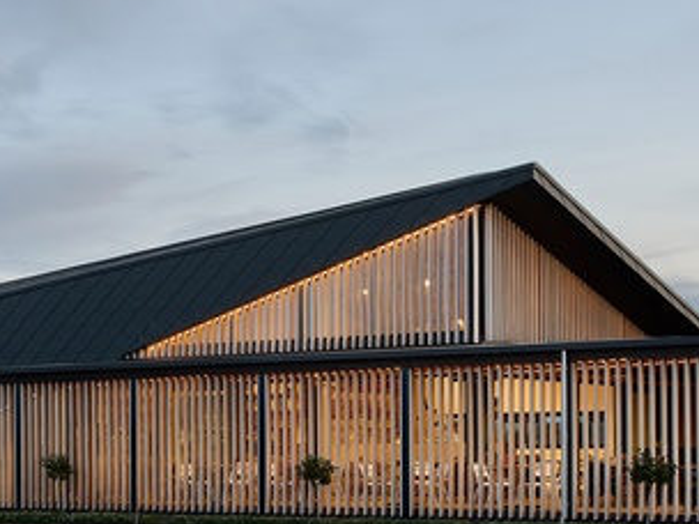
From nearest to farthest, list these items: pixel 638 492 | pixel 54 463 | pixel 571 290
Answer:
pixel 638 492 < pixel 54 463 < pixel 571 290

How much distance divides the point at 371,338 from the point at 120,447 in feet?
18.8

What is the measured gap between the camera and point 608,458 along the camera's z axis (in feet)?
84.8

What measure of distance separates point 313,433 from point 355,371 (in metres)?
1.48

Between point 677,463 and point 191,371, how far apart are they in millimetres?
9874

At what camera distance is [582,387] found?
26412 millimetres

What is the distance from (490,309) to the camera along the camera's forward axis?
32136 mm

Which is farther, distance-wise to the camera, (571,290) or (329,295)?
(571,290)

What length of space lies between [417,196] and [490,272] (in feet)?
7.92

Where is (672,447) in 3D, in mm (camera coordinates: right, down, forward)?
(5497, 3160, 25438)

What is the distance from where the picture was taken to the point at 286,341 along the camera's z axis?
103 feet

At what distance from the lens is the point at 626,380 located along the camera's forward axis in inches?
1023

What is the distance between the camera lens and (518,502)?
26.4 meters

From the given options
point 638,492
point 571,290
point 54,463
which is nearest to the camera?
point 638,492

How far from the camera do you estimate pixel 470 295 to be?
31.4 metres

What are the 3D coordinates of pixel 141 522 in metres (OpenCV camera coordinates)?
(-3.99, 5.01, 28.09)

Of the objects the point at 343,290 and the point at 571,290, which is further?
the point at 571,290

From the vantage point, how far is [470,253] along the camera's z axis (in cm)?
3169

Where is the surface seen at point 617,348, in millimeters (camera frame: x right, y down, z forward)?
(4625, 1497, 25817)

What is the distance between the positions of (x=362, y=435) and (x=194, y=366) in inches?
153

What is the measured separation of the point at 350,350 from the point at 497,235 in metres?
5.43

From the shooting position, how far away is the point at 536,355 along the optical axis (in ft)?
86.6

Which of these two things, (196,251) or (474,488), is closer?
(474,488)
